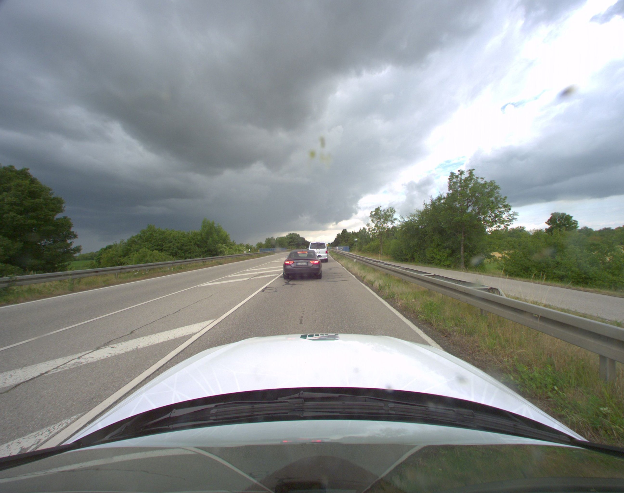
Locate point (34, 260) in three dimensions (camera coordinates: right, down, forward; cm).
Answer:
(-2038, 112, 1689)

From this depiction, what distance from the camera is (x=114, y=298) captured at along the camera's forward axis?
7.38 m

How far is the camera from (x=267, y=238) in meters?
76.3

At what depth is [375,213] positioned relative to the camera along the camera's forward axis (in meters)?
29.2

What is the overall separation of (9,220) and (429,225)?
2699 centimetres

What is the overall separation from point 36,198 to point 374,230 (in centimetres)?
3115

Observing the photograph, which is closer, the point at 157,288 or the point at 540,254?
the point at 157,288

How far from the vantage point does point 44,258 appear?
1655cm

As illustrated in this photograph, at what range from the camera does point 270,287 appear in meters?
8.87

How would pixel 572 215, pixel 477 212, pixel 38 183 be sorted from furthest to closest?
pixel 572 215 > pixel 38 183 > pixel 477 212

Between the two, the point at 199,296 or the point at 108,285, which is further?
the point at 108,285

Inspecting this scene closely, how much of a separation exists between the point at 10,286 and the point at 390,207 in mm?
28816

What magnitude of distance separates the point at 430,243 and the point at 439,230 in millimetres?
1130

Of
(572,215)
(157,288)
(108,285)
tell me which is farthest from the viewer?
(572,215)

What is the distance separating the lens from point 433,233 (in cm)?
1594

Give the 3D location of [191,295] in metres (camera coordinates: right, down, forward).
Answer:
(-4.10, 1.62, 7.64)

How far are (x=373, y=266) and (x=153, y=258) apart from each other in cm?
1507

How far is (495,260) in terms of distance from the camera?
13617mm

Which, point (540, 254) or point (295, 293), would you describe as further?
point (540, 254)

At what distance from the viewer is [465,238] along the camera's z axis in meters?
14.5

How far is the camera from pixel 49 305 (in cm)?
664

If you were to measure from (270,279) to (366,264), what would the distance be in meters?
6.08

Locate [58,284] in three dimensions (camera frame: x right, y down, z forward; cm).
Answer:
(-987, 148, 895)
